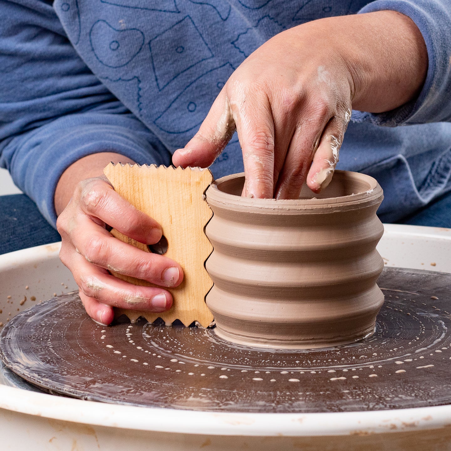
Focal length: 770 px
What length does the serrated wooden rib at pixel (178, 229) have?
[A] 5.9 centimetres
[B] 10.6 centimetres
B

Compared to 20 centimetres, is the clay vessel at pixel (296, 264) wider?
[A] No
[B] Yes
A

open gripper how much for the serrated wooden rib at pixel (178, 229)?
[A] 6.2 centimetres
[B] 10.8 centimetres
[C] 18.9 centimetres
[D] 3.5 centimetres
A

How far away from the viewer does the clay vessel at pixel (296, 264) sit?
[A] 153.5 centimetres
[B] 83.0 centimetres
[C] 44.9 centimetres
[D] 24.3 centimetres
C

